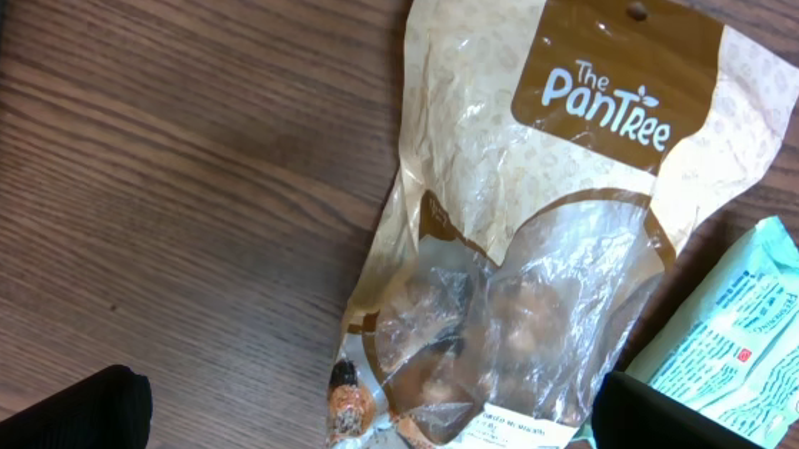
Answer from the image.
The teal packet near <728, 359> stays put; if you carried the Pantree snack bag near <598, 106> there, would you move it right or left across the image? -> right
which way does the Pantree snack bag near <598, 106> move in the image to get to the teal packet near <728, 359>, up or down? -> down
